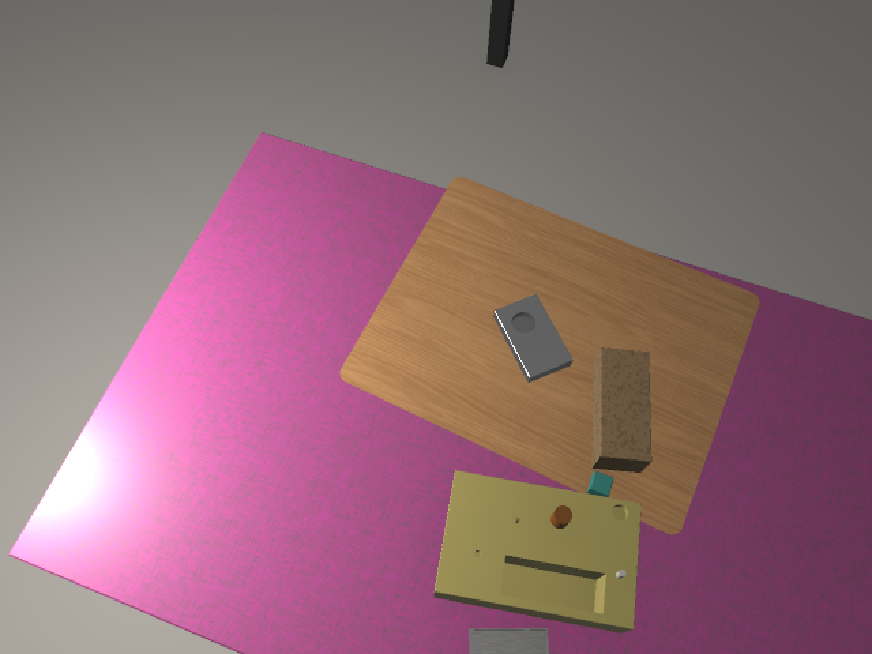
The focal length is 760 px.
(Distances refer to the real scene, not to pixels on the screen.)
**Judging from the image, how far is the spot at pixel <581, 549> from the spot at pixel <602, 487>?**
approximately 93 millimetres

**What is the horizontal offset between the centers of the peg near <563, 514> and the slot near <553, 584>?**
approximately 68 millimetres

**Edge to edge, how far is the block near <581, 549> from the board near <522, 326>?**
approximately 143 millimetres

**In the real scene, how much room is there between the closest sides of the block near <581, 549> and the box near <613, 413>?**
approximately 47 millimetres

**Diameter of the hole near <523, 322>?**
approximately 31 millimetres

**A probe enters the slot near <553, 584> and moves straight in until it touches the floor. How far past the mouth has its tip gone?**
approximately 53 millimetres

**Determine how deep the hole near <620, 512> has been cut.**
approximately 11 millimetres

